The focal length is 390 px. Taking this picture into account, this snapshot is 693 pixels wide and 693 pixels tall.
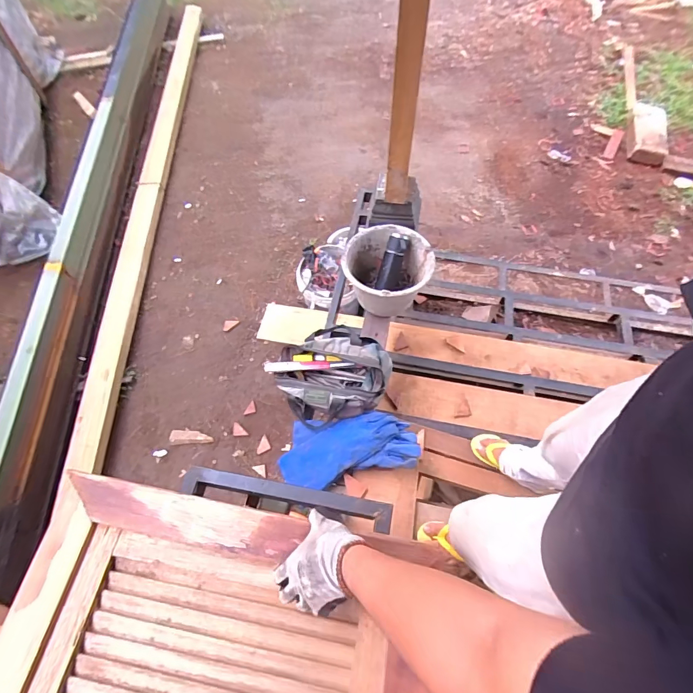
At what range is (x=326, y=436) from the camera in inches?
44.53

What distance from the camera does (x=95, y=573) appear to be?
58.5 centimetres

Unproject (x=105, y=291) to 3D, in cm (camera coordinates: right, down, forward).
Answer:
(-128.1, -29.5, 209.7)

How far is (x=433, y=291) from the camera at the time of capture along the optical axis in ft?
6.82

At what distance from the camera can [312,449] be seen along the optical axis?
1125mm

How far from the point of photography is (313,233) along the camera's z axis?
2.30 metres

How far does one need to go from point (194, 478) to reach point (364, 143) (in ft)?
8.20

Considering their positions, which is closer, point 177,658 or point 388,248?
point 177,658

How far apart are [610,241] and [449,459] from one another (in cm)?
191.6

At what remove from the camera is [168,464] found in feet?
5.86

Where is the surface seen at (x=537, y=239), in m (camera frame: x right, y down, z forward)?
(1.122, -0.632, 2.322)

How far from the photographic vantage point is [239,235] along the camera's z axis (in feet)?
7.46

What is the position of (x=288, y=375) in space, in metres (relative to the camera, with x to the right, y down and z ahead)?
(-0.178, 0.091, 1.222)

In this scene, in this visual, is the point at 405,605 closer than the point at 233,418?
Yes

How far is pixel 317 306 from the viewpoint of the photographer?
1.79 m

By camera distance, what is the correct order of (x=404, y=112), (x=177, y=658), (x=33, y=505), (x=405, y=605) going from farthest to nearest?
1. (x=33, y=505)
2. (x=404, y=112)
3. (x=177, y=658)
4. (x=405, y=605)

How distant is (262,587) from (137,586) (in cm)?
18.7

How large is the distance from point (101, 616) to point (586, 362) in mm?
1746

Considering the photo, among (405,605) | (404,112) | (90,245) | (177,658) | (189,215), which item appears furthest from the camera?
(189,215)

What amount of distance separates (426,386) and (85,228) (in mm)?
1859

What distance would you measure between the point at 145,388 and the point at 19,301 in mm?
854

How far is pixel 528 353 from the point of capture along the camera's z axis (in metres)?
1.67

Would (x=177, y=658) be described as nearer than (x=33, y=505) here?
Yes
